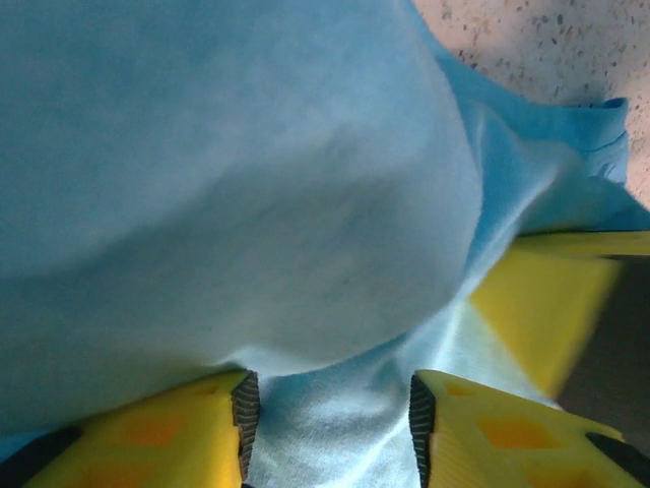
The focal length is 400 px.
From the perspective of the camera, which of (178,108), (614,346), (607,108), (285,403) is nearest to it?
(178,108)

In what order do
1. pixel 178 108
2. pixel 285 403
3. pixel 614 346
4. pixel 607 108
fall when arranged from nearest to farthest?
pixel 178 108 < pixel 614 346 < pixel 285 403 < pixel 607 108

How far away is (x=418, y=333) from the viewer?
121 millimetres

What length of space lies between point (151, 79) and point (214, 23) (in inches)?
0.53

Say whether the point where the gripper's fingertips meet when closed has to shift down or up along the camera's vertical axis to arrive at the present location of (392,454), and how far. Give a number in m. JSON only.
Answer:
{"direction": "down", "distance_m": 0.038}

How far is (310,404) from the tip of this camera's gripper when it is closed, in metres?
0.02

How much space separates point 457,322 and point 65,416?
10.6 cm

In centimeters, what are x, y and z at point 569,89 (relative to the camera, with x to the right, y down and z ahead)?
(8.3, -5.2, 13.3)

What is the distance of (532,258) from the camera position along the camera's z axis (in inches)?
3.97

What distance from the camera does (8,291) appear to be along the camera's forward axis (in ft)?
0.20

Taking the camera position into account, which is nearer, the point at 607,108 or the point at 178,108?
the point at 178,108

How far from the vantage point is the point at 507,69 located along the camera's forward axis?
0.11m

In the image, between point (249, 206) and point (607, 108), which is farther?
point (607, 108)

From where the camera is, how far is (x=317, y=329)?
9.6 cm

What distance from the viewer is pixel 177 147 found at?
0.07 m

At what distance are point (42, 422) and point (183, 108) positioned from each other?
2.39 inches

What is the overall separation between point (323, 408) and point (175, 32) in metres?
0.10

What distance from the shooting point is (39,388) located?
0.07m

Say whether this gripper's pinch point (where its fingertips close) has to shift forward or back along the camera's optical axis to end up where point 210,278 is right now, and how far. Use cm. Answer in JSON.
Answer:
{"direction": "back", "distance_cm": 1.7}

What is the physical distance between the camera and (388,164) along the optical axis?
0.275 feet

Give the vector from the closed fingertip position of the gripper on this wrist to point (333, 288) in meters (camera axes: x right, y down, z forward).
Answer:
(0.001, -0.024, -0.001)

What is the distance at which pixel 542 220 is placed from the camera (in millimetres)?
127

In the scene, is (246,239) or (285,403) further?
(285,403)

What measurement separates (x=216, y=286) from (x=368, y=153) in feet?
0.13

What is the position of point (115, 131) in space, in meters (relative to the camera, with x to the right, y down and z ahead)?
(-0.032, -0.017, 0.061)

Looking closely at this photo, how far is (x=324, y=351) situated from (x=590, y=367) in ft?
0.20

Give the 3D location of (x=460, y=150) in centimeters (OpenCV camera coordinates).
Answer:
(3.2, -2.2, 9.4)
